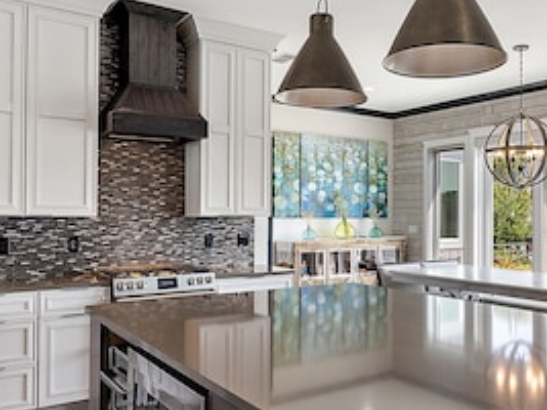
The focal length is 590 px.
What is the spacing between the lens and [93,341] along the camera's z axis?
259cm

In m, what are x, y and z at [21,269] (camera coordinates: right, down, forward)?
(-1.66, 0.44, 4.19)

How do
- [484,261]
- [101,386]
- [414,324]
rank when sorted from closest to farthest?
[414,324], [101,386], [484,261]

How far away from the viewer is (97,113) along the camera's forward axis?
430 centimetres

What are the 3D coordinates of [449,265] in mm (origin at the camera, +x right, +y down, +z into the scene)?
(1641, 560, 5215)

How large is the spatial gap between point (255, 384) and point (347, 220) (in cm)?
633

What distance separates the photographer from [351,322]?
203cm

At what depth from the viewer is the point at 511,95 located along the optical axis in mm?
6491

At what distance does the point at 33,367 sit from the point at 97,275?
0.69m

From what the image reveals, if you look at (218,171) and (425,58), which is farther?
(218,171)

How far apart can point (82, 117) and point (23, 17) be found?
2.32ft

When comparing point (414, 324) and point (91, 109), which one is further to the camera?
point (91, 109)

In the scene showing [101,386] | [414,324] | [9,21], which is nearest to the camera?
[414,324]

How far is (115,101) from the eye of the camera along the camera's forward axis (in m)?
4.24

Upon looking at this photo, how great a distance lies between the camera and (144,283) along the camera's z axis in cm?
392

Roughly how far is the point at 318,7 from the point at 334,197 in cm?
384

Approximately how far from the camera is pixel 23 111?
159 inches

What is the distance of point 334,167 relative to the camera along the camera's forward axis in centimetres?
748

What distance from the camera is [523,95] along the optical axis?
20.7 feet

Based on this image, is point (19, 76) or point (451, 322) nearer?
point (451, 322)

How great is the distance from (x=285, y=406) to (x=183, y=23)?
397 centimetres

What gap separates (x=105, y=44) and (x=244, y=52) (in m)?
1.04

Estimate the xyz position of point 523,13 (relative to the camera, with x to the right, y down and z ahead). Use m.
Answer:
(1.85, -1.41, 4.13)
